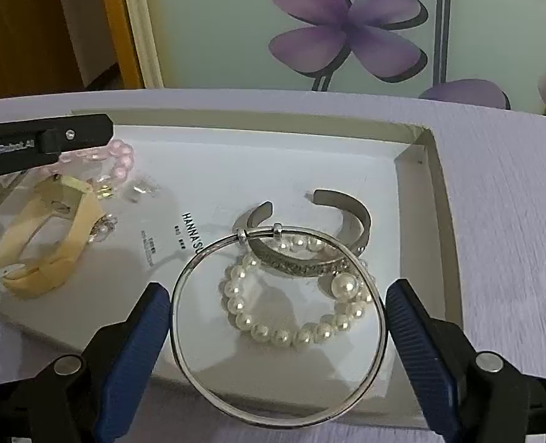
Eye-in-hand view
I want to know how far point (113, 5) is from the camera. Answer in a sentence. Looking through the camera, point (113, 5) is about 23.2in away.
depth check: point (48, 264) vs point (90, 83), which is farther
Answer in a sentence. Of the pair point (48, 264) and point (90, 83), the one farther out is point (90, 83).
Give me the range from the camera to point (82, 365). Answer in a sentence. The estimated depth of point (82, 365) from the camera is 2.8in.
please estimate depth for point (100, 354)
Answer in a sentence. From where the picture was taken, point (100, 354) is about 3.0in away.
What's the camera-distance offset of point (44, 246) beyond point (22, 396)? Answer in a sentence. The difference in camera distance, point (44, 246) minus point (22, 396), is 6.1in.
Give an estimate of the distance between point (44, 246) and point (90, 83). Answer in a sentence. distance from point (44, 246) to point (90, 83) is roughly 80.3in
